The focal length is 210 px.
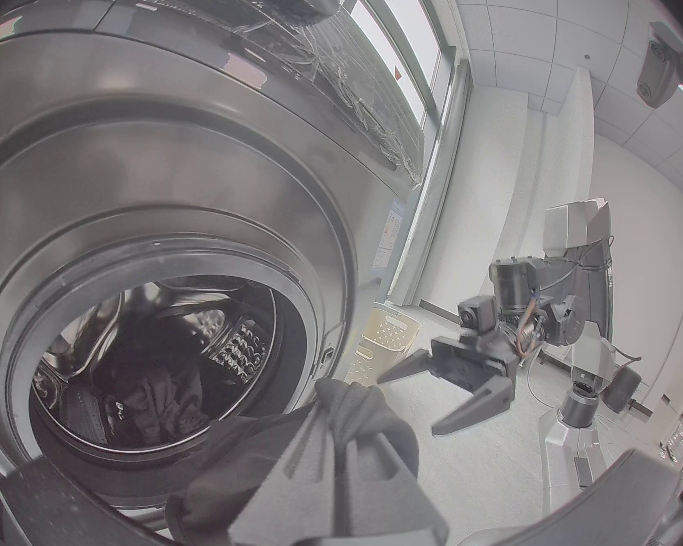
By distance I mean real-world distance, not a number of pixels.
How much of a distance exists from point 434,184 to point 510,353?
2.140 meters

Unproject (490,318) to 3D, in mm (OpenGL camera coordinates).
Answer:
(148, -43, -184)

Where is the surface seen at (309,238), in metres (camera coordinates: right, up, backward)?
(-0.029, 0.031, -0.190)

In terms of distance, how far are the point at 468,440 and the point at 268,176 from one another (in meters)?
1.117

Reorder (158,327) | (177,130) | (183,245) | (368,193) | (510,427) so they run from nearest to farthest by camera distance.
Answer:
(177,130) < (183,245) < (368,193) < (158,327) < (510,427)

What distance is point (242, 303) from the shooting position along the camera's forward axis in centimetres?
47.6

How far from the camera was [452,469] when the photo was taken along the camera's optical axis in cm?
52.9

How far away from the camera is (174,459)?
0.179 metres

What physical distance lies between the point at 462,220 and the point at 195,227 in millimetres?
2461

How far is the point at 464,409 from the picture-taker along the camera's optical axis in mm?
119

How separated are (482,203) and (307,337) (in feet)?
8.028

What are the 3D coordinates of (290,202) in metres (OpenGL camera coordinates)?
(-0.039, 0.054, -0.157)

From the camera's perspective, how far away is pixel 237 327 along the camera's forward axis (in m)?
0.490

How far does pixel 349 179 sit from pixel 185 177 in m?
0.135

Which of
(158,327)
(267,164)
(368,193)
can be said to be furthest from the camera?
(158,327)

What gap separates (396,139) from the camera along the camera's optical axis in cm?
21.1

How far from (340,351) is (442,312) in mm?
2326

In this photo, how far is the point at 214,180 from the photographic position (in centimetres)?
10.7

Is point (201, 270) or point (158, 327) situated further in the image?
point (158, 327)

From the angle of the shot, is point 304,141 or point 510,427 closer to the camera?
point 304,141

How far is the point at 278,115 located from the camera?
10.9 cm

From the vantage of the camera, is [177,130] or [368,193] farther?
[368,193]

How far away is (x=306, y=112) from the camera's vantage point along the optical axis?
0.399 feet
